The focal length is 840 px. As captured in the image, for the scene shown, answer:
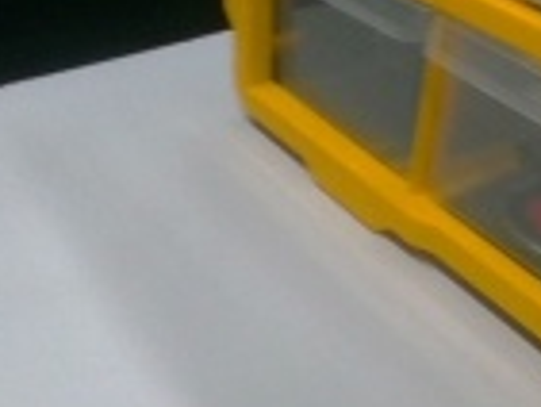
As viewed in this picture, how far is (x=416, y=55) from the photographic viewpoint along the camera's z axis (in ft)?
1.119

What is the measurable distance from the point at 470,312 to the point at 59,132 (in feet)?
0.792

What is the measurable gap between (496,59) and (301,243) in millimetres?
123

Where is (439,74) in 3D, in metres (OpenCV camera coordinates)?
(0.065, -0.049, 0.333)

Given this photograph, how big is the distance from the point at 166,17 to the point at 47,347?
0.315 metres

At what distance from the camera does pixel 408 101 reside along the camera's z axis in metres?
0.357

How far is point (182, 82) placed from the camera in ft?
1.658

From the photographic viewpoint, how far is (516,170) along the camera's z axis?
0.315 m

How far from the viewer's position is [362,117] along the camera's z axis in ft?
1.283

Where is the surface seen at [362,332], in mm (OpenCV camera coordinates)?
(36, 52, 332)

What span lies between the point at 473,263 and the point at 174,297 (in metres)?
0.123

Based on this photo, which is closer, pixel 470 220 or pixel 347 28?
pixel 470 220

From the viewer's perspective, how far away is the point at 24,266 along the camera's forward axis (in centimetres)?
36.1

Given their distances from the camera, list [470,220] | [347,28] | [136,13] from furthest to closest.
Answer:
[136,13] > [347,28] > [470,220]

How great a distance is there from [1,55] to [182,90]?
11.9 cm

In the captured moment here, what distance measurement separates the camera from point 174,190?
0.412m

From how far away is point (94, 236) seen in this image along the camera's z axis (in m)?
0.380

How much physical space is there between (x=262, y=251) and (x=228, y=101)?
5.46 inches

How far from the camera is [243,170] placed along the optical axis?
16.88 inches

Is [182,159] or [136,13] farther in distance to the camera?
[136,13]

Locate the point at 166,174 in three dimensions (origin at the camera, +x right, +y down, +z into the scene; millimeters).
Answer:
(-53, -14, 423)

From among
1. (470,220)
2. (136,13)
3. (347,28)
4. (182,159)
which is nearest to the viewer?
(470,220)
